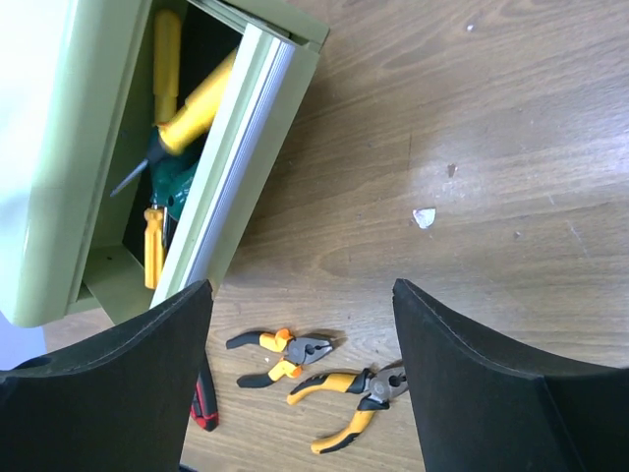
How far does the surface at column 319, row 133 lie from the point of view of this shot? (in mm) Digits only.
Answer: 323
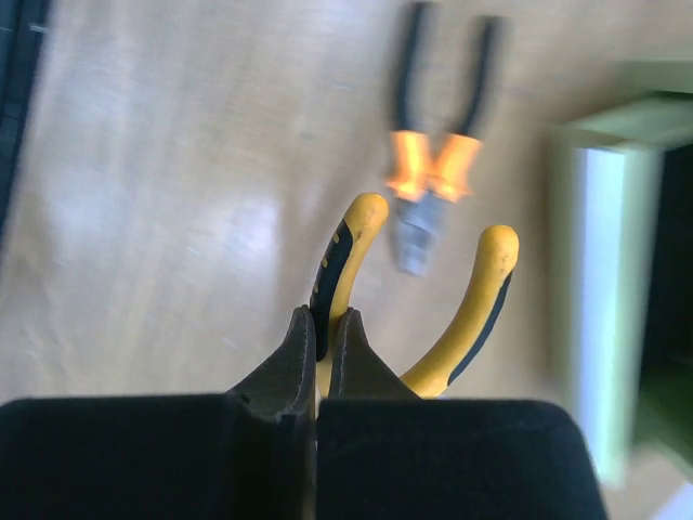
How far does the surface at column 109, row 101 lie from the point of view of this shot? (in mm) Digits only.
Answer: 194
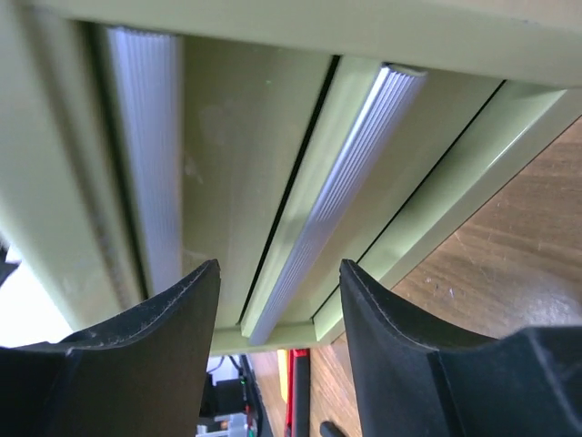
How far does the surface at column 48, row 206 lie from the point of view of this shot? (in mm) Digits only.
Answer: 101
